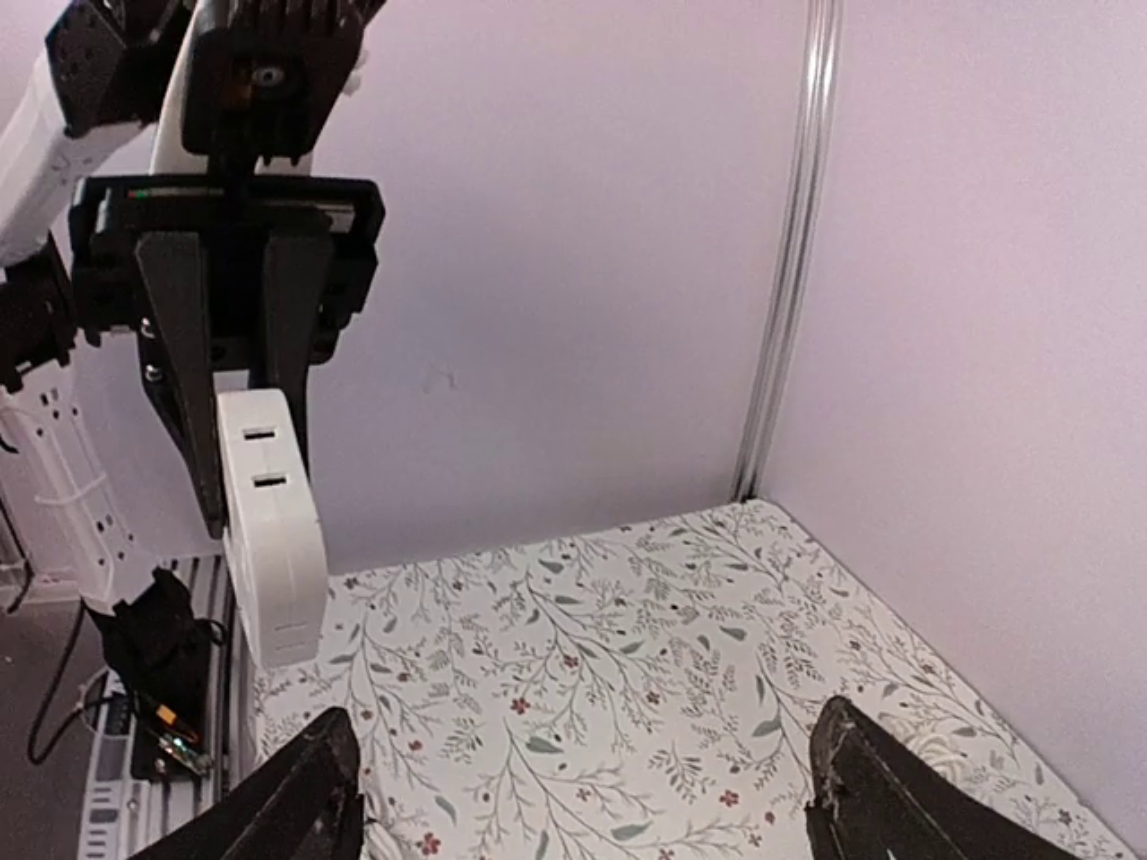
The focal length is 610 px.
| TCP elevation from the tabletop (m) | 0.381 |
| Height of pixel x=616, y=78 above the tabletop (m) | 0.541 |
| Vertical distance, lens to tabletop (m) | 0.470 |
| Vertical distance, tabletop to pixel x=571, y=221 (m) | 0.377 |
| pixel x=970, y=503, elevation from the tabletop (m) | 0.178 |
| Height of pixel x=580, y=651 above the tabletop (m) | 0.000 |
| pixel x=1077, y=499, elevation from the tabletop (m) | 0.249 |
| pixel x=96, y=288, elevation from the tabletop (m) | 0.432 |
